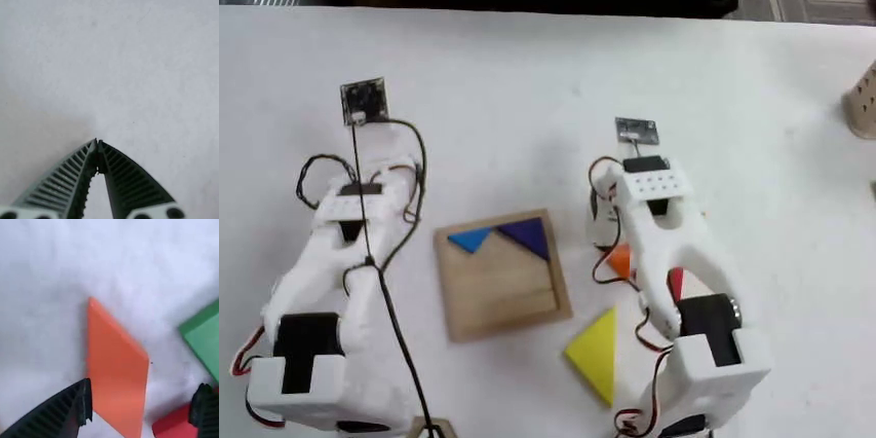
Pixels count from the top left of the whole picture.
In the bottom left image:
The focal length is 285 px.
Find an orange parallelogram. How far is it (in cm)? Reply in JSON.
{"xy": [117, 369], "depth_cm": 11.4}
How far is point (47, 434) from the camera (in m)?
0.092
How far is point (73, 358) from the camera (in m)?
0.122
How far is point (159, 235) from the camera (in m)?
0.100
